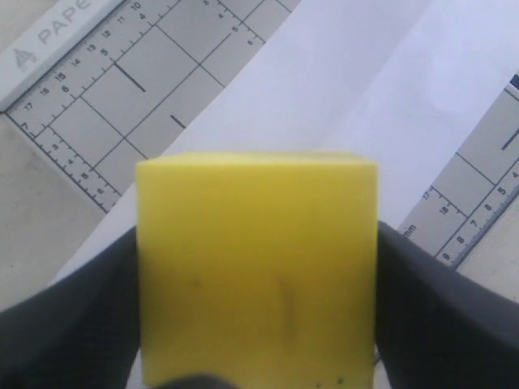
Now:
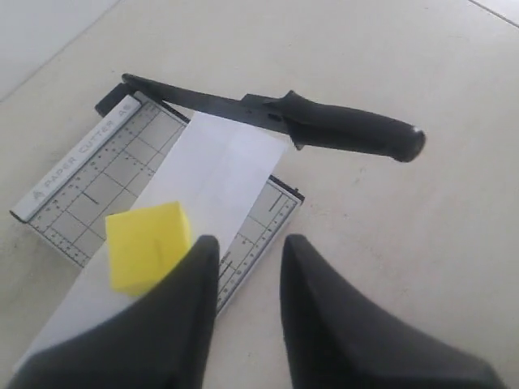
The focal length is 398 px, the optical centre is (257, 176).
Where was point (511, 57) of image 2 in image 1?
out of view
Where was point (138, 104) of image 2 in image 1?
out of view
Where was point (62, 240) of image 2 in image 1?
[72, 157]
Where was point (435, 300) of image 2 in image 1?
out of view
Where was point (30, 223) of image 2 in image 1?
[9, 114]
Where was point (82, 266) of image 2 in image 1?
[110, 214]
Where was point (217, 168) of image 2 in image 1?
[397, 43]
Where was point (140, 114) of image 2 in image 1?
out of view
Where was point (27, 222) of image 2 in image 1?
[5, 112]
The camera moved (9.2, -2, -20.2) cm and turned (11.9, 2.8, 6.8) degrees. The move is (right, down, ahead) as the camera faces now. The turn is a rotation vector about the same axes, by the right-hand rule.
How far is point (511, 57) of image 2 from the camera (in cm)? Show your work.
In image 1: out of view, so can't triangulate
Estimated depth ≈ 49.6 cm
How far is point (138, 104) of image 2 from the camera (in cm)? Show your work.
In image 1: out of view, so can't triangulate
Estimated depth ≈ 42.4 cm
